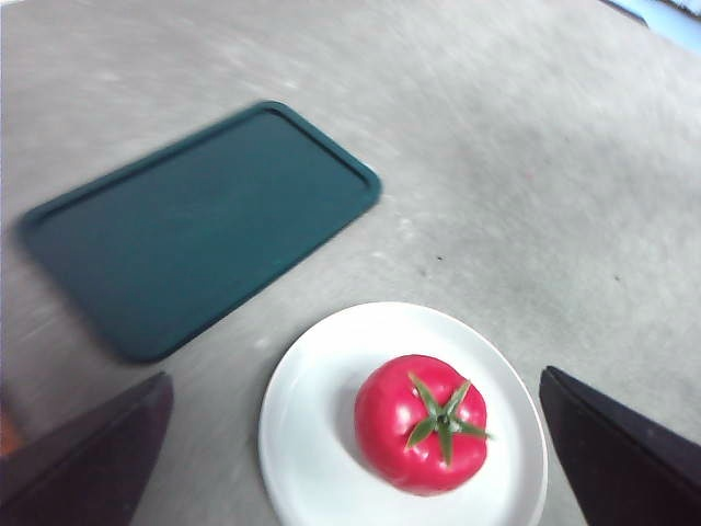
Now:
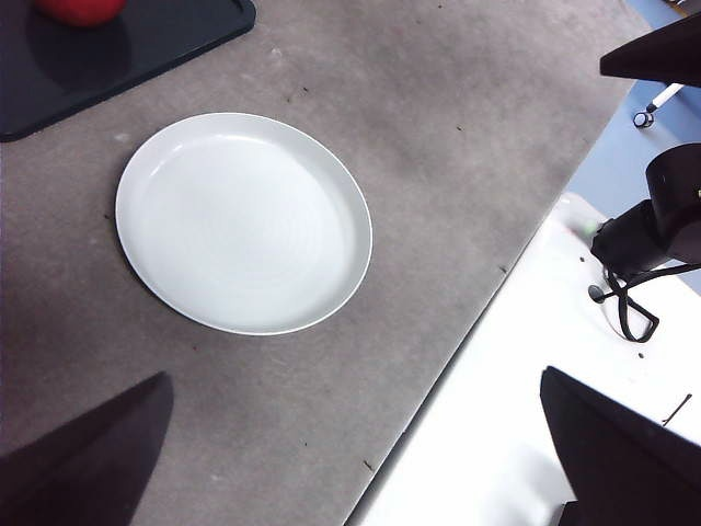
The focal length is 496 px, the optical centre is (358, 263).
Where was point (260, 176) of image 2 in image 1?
hidden
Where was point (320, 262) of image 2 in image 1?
[484, 479]
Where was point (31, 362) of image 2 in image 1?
out of view
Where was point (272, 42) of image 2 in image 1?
[399, 212]
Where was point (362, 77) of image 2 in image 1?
[497, 234]
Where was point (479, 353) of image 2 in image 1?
out of view
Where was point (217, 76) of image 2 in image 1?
[349, 259]
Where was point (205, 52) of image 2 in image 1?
[336, 234]
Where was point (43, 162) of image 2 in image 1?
[186, 385]
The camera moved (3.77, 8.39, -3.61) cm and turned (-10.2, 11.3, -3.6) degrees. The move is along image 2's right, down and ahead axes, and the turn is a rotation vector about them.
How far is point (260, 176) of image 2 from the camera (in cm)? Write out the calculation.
Match in image 1: hidden, so can't triangulate
Depth ≈ 40.1 cm
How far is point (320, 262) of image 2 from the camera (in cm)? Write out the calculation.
Match in image 1: (484, 479)
Lens distortion: small
Corrected for the turn = (484, 479) rotated by (10.2, -11.3, 3.6) degrees = (369, 380)
Parallax in y = 380 - 262 = 118 px
Pixels from centre = 380 - 263 = 117 px
Depth = (focal length * move down - pixels from centre * move ahead) / parallax = (496 * 8.39 - 117 * (-3.61)) / 118 = (4161.44 - (-422.37)) / 118 = 4583.81 / 118 = 38.8 cm
